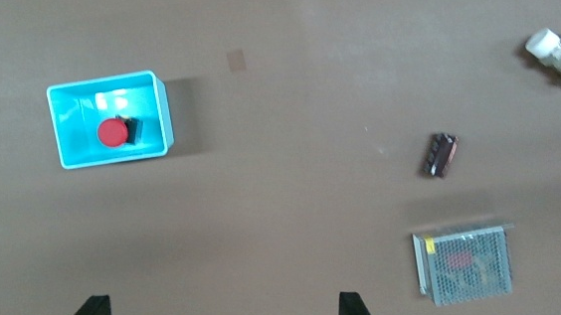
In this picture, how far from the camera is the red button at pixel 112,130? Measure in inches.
19.2 inches

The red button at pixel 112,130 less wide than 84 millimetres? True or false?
True

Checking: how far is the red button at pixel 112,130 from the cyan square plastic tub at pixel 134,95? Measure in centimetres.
9.1 centimetres

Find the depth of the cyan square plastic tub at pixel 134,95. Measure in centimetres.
56.0 centimetres

